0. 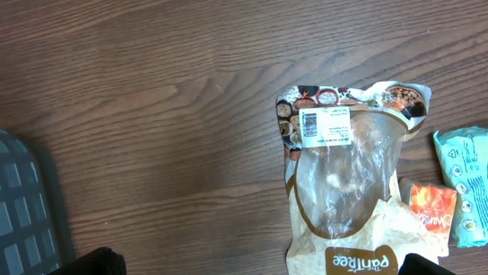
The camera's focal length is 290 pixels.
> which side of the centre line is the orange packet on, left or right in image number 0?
right
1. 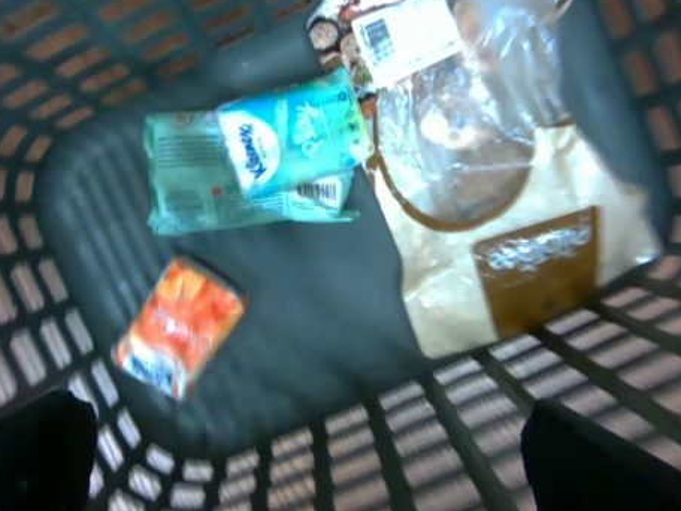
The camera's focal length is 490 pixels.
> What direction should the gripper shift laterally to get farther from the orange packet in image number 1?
right
